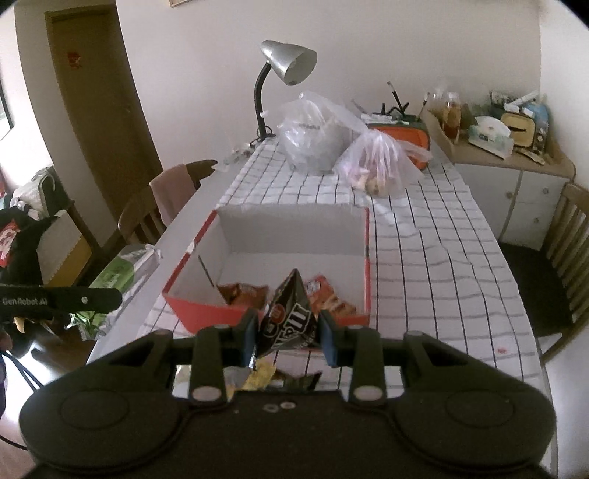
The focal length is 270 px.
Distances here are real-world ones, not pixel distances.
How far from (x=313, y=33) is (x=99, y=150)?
79.07 inches

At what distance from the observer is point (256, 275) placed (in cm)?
51.0

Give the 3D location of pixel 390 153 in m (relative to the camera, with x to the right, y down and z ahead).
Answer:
(0.234, -0.224, 0.574)

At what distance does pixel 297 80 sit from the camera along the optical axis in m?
0.742

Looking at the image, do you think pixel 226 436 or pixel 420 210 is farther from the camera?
pixel 420 210

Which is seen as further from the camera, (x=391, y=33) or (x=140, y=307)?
(x=391, y=33)

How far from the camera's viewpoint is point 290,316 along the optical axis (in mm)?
128

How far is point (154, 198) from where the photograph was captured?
0.889 metres

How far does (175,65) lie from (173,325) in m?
1.105

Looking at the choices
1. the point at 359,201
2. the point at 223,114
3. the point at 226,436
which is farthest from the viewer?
the point at 223,114

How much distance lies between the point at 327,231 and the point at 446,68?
0.920 metres

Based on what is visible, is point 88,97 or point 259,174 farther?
point 88,97

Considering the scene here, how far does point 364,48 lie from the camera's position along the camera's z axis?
0.803 m

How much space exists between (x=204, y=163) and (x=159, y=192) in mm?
201

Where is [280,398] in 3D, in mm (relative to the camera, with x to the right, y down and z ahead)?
(-2, 34, 56)

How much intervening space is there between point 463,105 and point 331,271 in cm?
84.4

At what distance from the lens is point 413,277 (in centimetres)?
44.9

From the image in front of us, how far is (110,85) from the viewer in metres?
1.806

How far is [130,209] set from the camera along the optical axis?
797 mm

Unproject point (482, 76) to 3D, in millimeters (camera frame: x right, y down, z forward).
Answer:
(785, -707, 732)

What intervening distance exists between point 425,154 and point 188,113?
1022 mm

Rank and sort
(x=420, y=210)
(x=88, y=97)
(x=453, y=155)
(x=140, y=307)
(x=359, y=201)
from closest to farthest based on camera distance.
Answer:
(x=140, y=307) → (x=420, y=210) → (x=359, y=201) → (x=453, y=155) → (x=88, y=97)

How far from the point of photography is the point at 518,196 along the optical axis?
28.24 inches
